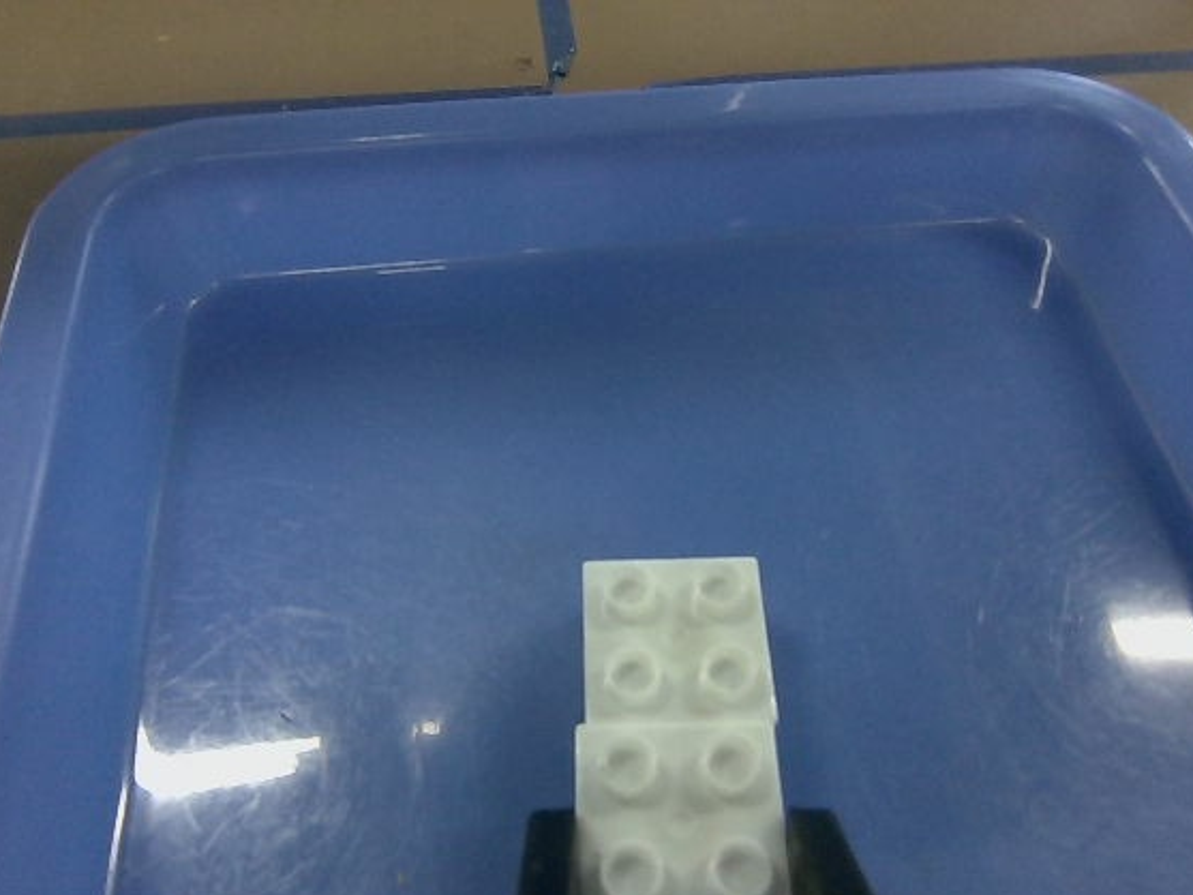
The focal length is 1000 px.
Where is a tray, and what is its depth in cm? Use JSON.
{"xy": [930, 343], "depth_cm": 23.9}
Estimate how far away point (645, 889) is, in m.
0.147
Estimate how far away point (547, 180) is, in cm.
24.2
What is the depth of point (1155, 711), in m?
0.189
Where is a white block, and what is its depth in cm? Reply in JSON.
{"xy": [677, 651], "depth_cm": 17.2}
